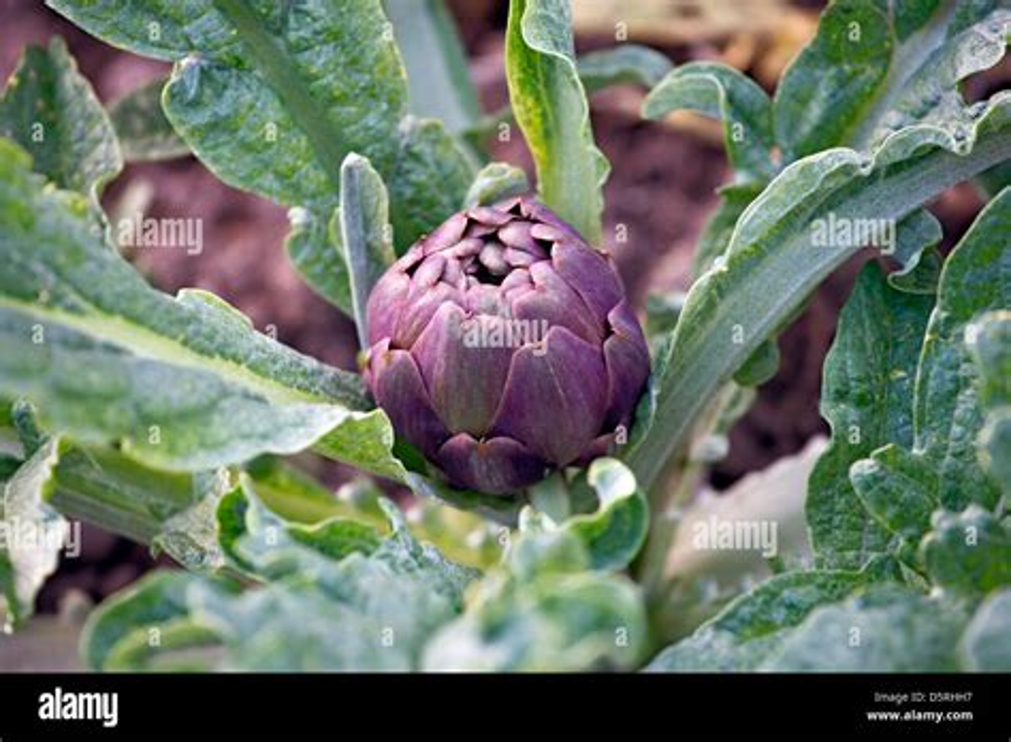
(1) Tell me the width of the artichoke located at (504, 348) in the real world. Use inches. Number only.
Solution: 3.1
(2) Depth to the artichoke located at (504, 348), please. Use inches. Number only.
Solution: 25.8
